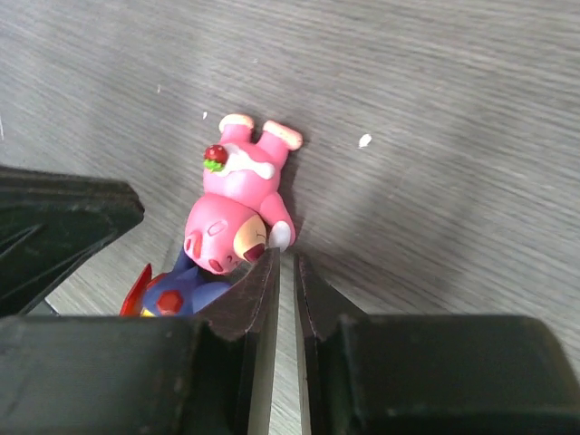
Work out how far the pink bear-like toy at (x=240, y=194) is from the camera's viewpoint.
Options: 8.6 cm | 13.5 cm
13.5 cm
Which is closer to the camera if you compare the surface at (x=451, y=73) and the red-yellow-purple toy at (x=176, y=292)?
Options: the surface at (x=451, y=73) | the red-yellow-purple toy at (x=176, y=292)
the surface at (x=451, y=73)
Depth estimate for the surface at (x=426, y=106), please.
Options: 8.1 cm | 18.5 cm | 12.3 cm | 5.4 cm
12.3 cm
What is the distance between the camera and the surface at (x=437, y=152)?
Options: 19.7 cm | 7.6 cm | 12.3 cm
12.3 cm
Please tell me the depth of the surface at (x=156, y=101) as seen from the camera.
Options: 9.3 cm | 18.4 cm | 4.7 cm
18.4 cm
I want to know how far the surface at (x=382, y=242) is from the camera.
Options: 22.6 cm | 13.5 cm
13.5 cm
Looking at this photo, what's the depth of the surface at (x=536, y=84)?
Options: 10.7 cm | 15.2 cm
10.7 cm
